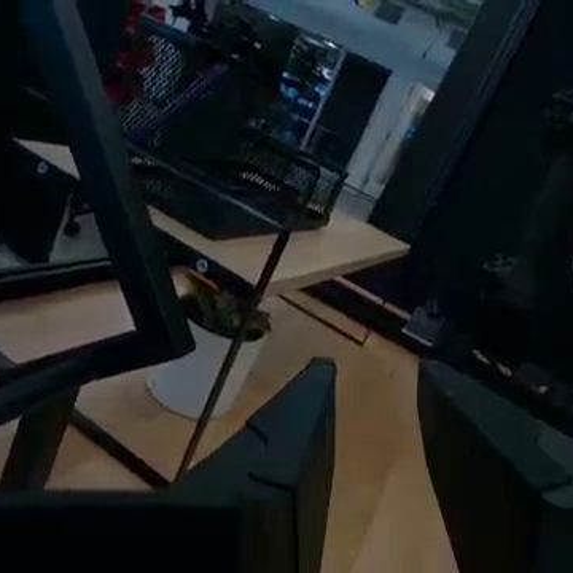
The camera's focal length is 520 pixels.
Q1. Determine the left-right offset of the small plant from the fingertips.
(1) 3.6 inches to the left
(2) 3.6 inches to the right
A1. 1

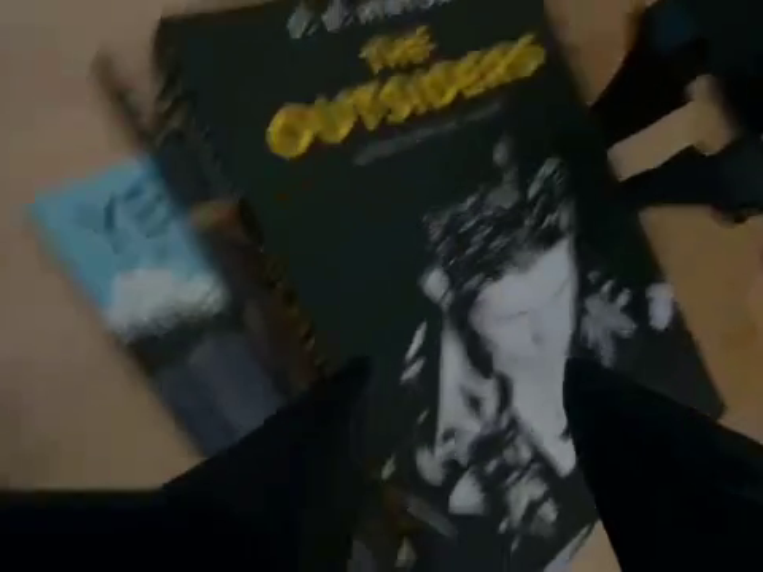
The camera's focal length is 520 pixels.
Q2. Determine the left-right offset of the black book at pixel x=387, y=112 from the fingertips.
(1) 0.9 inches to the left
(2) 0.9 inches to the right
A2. 1

